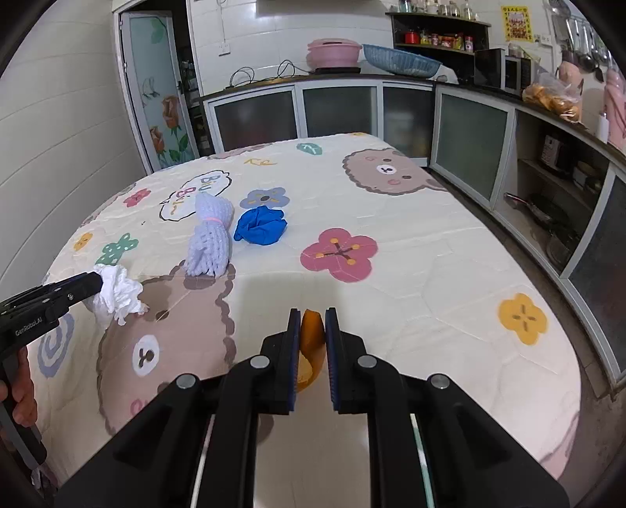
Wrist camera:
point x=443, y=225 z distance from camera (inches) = 11.2
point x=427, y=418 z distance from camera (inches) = 2.2
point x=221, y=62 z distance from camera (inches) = 48.3
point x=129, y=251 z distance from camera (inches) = 11.9
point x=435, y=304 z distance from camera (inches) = 7.8
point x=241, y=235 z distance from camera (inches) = 10.8
